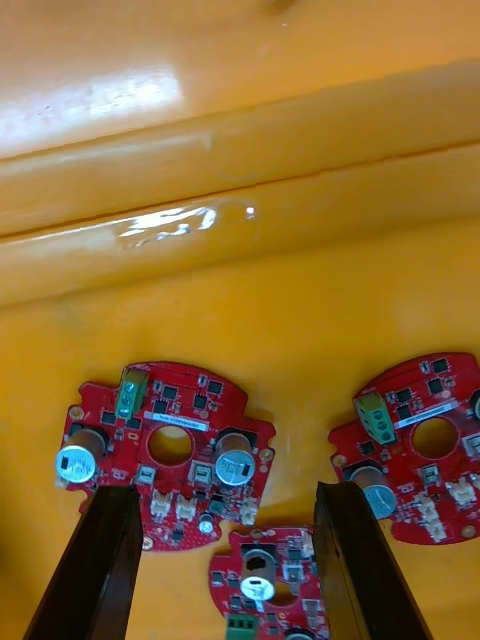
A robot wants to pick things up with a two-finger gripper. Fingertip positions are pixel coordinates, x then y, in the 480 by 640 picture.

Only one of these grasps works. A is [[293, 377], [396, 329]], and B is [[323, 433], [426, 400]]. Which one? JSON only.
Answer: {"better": "B", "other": "misses"}

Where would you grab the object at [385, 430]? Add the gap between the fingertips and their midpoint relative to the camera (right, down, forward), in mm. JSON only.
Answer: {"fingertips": [[336, 422], [410, 407]], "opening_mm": 32, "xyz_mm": [60, 44, 166]}

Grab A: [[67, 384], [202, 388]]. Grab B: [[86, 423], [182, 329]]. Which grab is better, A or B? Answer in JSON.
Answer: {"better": "A", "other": "blocked"}

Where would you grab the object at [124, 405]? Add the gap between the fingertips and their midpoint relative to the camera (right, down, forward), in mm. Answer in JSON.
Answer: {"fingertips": [[96, 388], [173, 390]], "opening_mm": 32, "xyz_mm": [-40, 33, 163]}

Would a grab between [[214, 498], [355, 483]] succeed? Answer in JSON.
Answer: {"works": false, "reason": "misses"}

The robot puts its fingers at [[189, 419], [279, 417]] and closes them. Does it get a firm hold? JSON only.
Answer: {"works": false, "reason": "slips"}

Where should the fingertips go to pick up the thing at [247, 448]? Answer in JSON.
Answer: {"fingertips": [[191, 454], [279, 451]]}

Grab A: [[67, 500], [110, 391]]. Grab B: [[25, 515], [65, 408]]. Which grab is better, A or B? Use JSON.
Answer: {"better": "A", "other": "slips"}

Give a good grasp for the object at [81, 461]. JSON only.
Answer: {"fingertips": [[48, 422], [125, 471]]}

